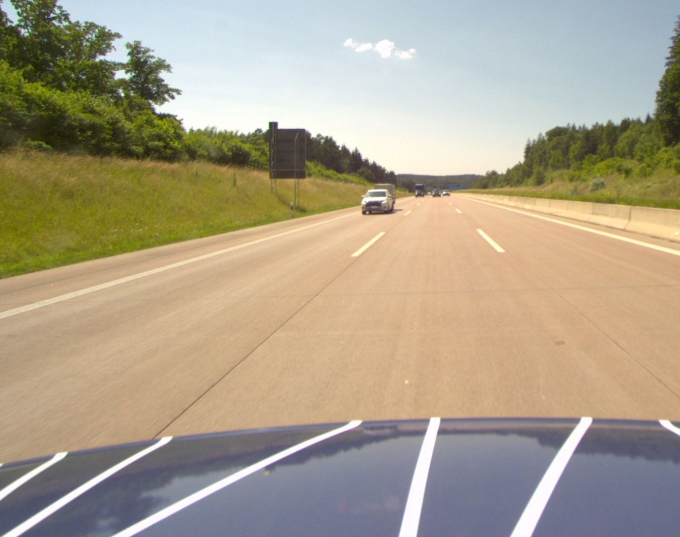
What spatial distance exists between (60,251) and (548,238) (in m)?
14.9

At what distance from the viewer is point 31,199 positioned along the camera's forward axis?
18921mm

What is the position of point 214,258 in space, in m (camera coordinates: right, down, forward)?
(-3.11, -0.35, 12.90)

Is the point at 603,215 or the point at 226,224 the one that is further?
the point at 226,224

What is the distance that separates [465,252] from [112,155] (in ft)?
77.7

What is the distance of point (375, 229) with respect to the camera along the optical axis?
18891 millimetres

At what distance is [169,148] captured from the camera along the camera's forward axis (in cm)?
3462

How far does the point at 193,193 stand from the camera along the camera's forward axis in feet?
96.0

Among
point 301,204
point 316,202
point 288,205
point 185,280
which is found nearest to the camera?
point 185,280

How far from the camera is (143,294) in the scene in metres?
8.80

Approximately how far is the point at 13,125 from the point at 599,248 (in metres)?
25.2

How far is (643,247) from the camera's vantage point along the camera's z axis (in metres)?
10.2

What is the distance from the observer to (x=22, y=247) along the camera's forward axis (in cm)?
1546

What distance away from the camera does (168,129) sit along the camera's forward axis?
3509 cm

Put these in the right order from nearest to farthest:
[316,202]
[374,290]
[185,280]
1. [374,290]
2. [185,280]
3. [316,202]

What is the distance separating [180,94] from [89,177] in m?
43.8

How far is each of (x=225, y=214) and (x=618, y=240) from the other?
2266cm

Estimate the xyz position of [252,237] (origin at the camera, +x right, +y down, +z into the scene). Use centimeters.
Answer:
(-314, -129, 1837)

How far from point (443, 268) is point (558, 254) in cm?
313

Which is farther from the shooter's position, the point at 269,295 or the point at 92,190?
the point at 92,190

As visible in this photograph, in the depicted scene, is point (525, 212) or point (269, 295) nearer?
point (269, 295)

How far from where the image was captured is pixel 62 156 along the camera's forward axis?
23.1 metres

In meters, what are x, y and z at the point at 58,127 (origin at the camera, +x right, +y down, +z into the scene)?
(-13.94, -7.41, 25.63)
